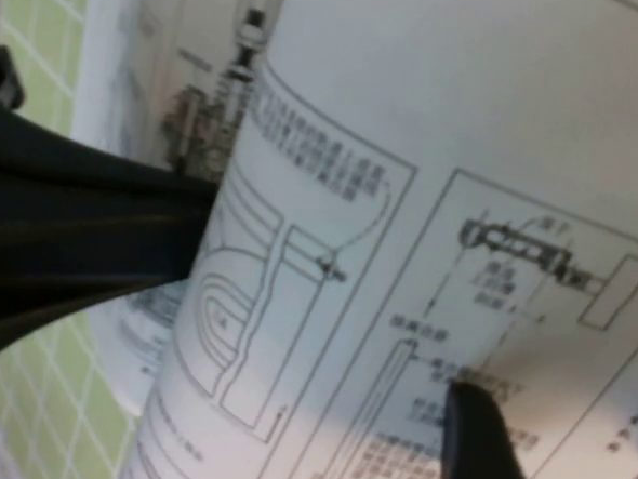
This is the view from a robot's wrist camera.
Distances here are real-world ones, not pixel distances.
Q1. I'm wondering how far the point at column 439, row 378 is from the point at column 408, row 428. Reply in plain English.
A1. I'd say 13 millimeters.

Q2. What margin of depth does the point at column 172, row 204 have over the point at column 373, row 347? Reply in plain English.
A2. By about 47 millimeters.

Q3. which of the point at column 162, row 21 and the point at column 439, row 378 does the camera see from farther away
Reply in plain English.
A3. The point at column 162, row 21 is deeper.

Q4. Need depth of the point at column 44, row 458 from the camera. Reply in plain English.
A4. Depth: 394 millimeters.

Q5. The point at column 366, row 456 — depth? Reply in plain English.
A5. Approximately 131 millimeters.

Q6. What's the depth of the point at column 408, row 428 in this frame? Reply in plain English.
A6. Around 127 millimeters.

Q7. How far off is the point at column 172, row 204 from the point at column 373, row 347? Reply in plain English.
A7. Roughly 73 millimeters in a straight line.

Q8. How far would I have to move to get from the point at column 366, row 456 to the point at column 162, row 21 in a straight line? Reply in plain English.
A8. About 139 millimeters apart.

